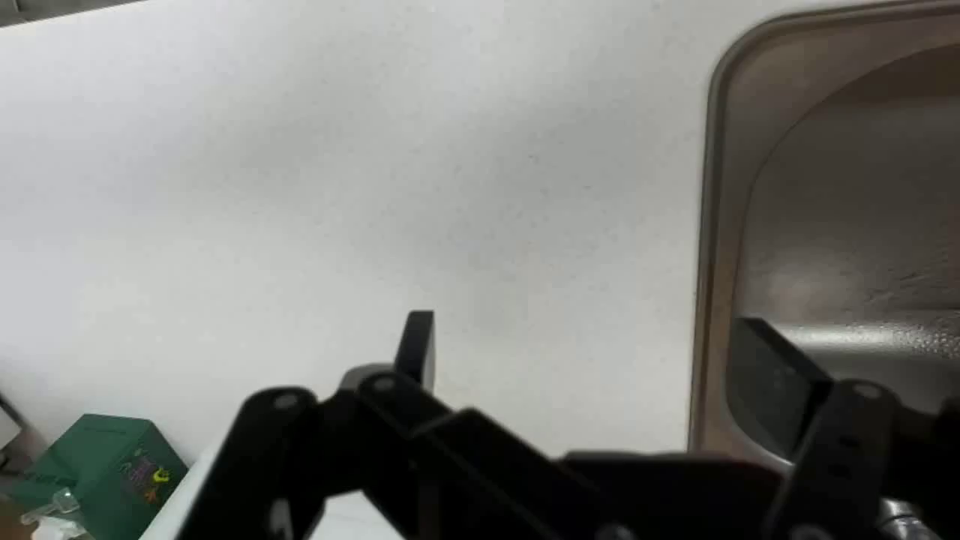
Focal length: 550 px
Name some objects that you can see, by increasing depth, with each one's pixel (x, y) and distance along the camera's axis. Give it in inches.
- metal sink: [831, 218], 13.2 in
- dark green box: [121, 471], 25.9 in

